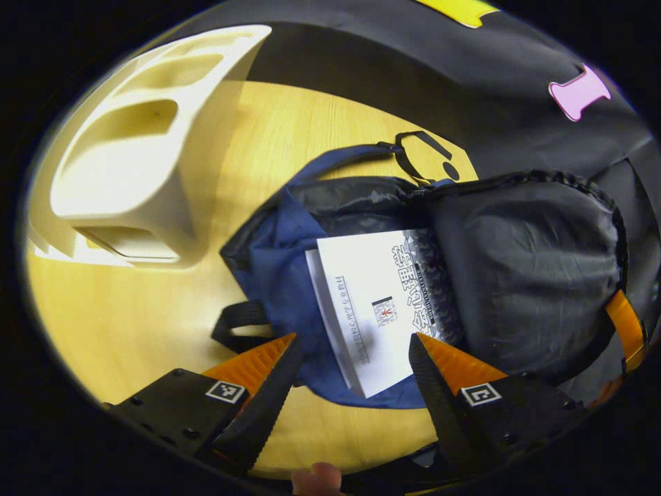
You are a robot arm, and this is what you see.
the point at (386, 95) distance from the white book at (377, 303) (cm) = 43
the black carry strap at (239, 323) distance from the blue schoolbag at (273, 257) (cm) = 7
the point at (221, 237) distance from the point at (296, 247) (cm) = 8
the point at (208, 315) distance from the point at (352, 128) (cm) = 37
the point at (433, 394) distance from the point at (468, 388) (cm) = 3
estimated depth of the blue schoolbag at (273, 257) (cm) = 17
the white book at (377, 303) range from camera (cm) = 18
